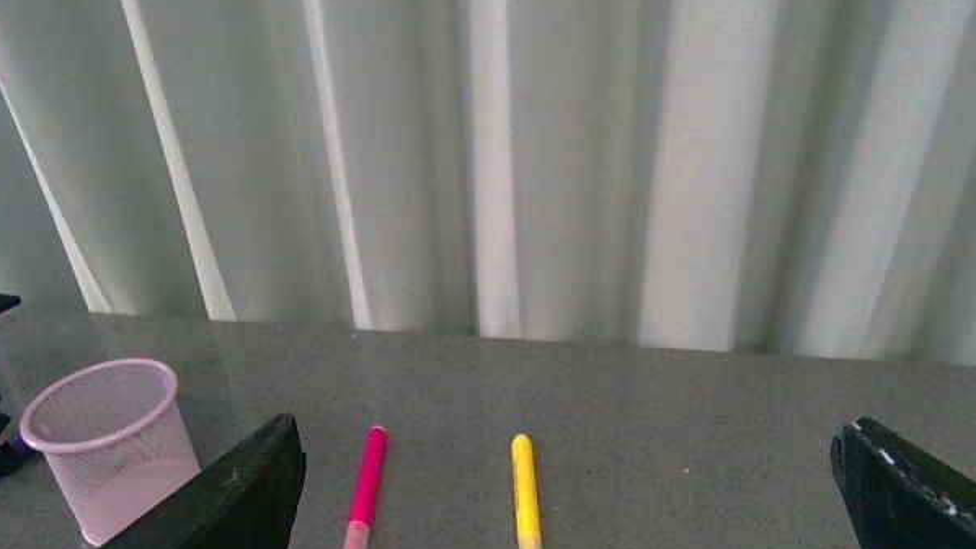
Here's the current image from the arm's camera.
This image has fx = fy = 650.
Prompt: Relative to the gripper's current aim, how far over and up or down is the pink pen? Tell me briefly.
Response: Translate 108 mm to the left and 289 mm down.

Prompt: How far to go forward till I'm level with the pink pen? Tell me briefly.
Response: I'd say 233 mm.

